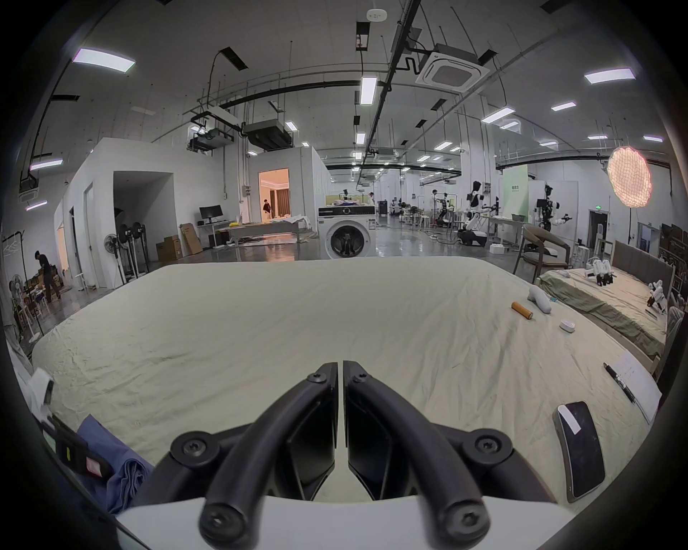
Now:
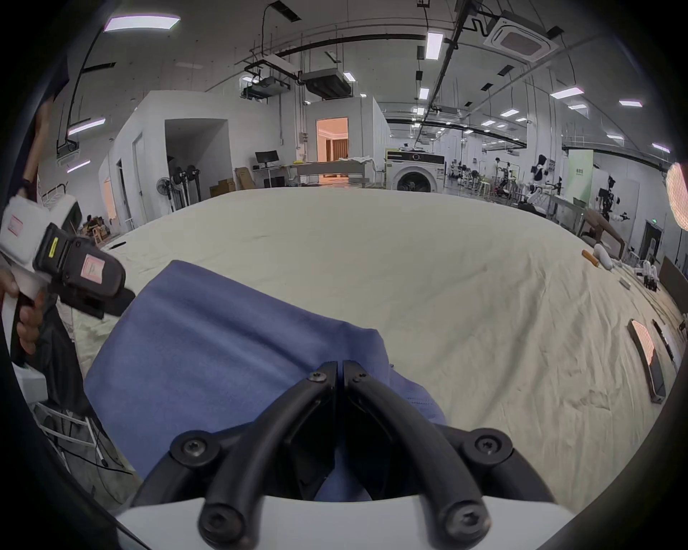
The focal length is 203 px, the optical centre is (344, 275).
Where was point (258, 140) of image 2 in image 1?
[202, 194]
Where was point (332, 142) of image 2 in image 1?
[276, 192]
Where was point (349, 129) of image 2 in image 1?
[290, 180]
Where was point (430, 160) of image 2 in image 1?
[362, 212]
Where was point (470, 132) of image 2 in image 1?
[407, 169]
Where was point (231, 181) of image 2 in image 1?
[176, 238]
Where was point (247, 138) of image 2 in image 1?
[192, 192]
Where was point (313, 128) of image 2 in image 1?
[256, 181]
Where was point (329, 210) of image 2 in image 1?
[232, 314]
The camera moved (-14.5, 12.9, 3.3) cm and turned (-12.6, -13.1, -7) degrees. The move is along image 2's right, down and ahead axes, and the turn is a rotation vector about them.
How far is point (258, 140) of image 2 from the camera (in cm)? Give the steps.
Same point in image 1: (202, 194)
Lens distortion: too large to triangulate
Depth by eye ≈ 495.9 cm
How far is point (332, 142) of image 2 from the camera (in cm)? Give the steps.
Same point in image 1: (276, 192)
Lens distortion: too large to triangulate
Depth by eye ≈ 619.8 cm
